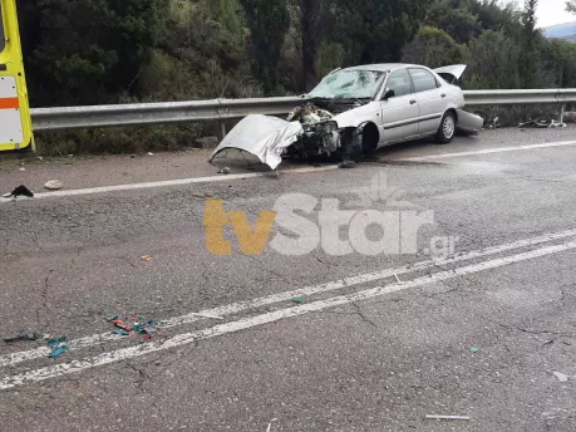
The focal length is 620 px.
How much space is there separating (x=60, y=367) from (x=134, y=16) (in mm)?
9377

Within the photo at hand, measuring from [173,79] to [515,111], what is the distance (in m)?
8.20

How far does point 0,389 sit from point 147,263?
1907 millimetres

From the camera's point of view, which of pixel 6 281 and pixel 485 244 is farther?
pixel 485 244

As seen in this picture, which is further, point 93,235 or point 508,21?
point 508,21

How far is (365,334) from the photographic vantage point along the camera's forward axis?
12.8 ft

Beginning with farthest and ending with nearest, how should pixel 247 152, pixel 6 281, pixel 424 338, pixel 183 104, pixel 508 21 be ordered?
pixel 508 21 → pixel 183 104 → pixel 247 152 → pixel 6 281 → pixel 424 338

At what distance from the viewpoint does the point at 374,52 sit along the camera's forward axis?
16.1m

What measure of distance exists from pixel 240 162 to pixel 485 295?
546 centimetres

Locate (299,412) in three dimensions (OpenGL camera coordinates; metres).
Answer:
(0.06, -0.99, -3.11)

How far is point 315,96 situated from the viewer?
10329mm

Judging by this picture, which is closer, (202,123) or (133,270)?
(133,270)

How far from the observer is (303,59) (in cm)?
1715

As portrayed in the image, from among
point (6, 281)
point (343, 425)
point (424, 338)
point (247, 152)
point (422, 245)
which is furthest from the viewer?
point (247, 152)

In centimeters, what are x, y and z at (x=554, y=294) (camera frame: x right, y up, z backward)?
(199, -59, -450)

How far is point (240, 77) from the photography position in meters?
15.6

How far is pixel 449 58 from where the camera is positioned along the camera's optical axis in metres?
22.9

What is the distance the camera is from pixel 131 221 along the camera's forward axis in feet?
20.5

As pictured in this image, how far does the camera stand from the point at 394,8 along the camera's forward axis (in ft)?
51.9

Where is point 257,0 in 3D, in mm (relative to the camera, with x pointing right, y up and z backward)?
(-728, 5265, -15214)

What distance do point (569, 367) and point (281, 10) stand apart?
13.3 metres

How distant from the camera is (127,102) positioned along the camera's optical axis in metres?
11.8

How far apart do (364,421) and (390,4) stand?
1440cm
